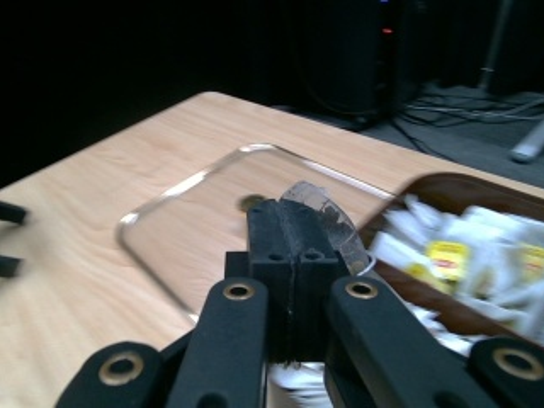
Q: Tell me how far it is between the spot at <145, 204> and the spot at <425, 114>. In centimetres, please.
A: 175 cm.
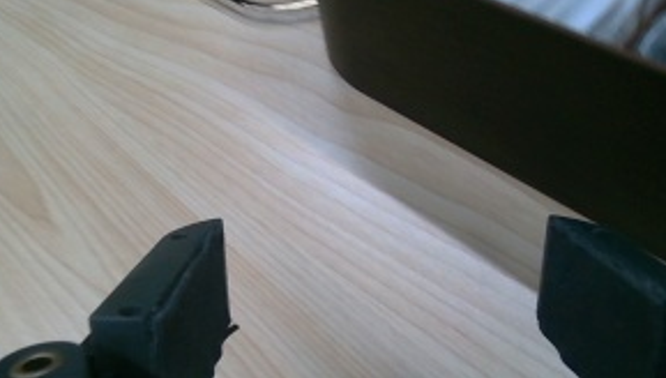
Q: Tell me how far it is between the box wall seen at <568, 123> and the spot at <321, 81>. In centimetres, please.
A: 10 cm.
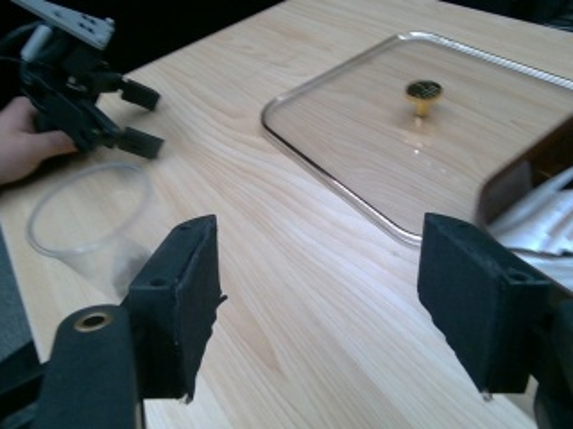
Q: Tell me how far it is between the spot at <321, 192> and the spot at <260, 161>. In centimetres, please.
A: 7 cm.
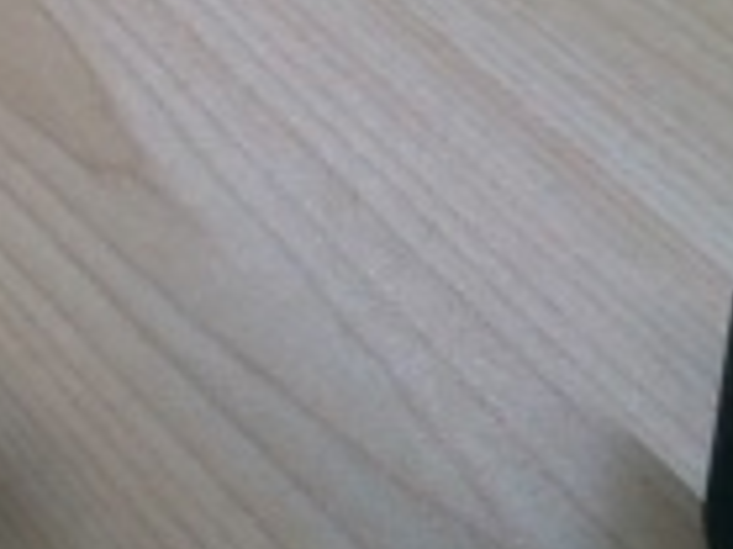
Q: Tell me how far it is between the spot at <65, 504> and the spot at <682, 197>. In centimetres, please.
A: 7 cm.
